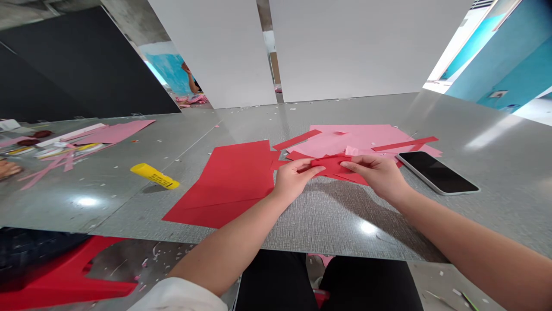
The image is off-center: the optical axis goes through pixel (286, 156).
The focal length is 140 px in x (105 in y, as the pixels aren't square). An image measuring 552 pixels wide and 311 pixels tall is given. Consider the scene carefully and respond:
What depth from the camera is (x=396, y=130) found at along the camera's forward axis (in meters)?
0.482

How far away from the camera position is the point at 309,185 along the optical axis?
32.5 centimetres

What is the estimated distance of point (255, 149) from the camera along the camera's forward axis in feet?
1.557

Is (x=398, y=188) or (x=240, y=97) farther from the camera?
(x=240, y=97)

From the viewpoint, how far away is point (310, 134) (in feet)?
1.708

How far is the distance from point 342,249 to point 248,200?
20.8 cm

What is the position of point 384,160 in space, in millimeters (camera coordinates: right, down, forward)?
(158, 9, 219)

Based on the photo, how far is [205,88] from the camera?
0.813 metres

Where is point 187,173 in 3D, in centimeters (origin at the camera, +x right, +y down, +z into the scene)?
(-30.0, 6.9, 41.1)

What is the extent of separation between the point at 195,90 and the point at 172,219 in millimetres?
1794

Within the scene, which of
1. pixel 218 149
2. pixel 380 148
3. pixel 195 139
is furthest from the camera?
pixel 195 139

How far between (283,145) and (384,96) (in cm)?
77.7

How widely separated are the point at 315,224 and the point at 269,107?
0.842m

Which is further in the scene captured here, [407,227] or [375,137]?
[375,137]

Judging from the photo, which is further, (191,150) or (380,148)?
(191,150)

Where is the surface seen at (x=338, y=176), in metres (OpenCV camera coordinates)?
(0.128, 0.067, 0.335)

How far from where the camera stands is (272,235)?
244mm

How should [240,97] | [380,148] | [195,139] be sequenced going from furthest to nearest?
[240,97]
[195,139]
[380,148]

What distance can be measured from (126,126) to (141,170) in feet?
2.885

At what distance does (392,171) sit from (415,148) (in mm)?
294

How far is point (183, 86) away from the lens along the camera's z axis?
4302mm

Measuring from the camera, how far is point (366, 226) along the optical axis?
24.2 cm

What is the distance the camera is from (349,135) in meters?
0.477
